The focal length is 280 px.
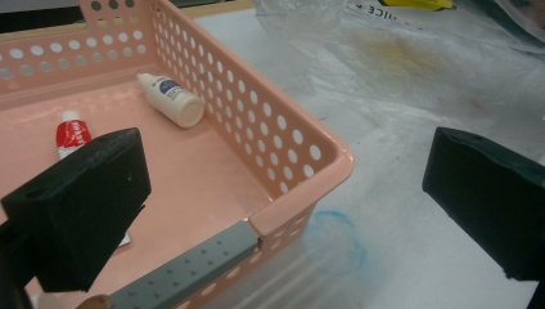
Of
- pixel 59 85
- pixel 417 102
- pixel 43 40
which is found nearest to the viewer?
pixel 43 40

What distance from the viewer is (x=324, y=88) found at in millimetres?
330

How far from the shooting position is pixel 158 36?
11.49 inches

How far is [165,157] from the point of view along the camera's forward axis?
0.756ft

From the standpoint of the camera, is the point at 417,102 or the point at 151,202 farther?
the point at 417,102

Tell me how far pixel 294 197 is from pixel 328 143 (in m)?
0.04

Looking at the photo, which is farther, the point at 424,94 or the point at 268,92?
the point at 424,94

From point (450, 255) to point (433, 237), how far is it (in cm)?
1.5

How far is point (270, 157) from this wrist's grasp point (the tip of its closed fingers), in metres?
0.09

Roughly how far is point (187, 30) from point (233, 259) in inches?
8.02

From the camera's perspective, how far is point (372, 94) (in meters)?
0.33

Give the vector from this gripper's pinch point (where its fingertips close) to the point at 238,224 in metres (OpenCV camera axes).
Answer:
(-0.018, 0.031, -0.002)

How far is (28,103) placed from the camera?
25.8 centimetres

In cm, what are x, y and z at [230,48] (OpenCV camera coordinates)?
(-5.7, -14.3, 37.6)

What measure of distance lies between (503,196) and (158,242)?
179mm

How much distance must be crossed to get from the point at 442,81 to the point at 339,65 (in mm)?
140

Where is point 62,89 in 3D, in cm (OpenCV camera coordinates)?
(-21.1, -6.5, 27.7)

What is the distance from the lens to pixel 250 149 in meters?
0.22

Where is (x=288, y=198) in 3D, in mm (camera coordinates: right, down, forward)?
(6, 18, 116)

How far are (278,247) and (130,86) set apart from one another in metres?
0.23

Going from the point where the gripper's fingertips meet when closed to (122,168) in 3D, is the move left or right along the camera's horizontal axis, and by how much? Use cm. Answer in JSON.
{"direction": "left", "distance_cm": 4.2}

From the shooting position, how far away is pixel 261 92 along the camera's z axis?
177 mm

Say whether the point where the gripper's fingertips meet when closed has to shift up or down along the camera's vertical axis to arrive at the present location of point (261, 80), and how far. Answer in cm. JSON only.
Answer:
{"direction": "up", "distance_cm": 4.2}

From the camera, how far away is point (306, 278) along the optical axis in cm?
17.6

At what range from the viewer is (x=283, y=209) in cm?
11.2

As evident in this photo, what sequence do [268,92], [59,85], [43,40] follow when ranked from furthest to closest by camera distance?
[59,85] → [43,40] → [268,92]

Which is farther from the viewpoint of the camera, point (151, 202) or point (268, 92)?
point (151, 202)
